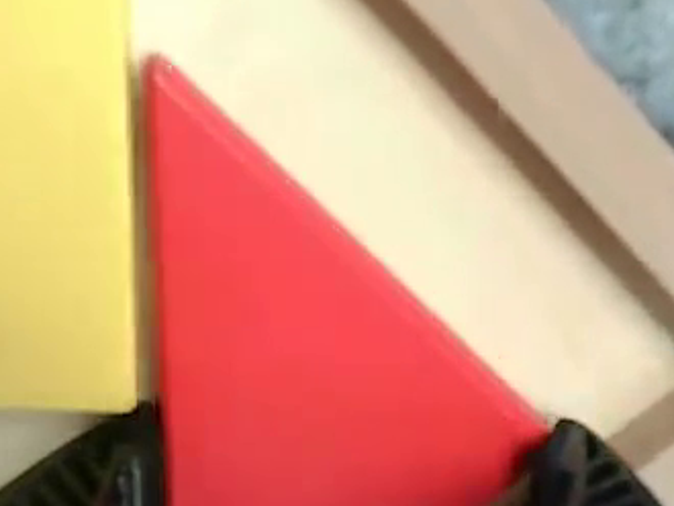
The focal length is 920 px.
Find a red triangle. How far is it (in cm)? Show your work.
Position in the image: (338, 433)
Edges: (161, 395), (497, 377)
Apparent span = sqrt((497 - 161)**2 + (395 - 377)**2) = 336 px
Actual span ~ 4.0 cm
Distance from the camera = focal length * actual span / apparent span = 920 * 4.0 / 336 = 11.0 cm
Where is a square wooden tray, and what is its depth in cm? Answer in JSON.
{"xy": [460, 133], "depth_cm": 10.4}
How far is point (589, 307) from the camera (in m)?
0.11
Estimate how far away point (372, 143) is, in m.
0.10
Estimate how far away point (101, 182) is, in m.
0.10
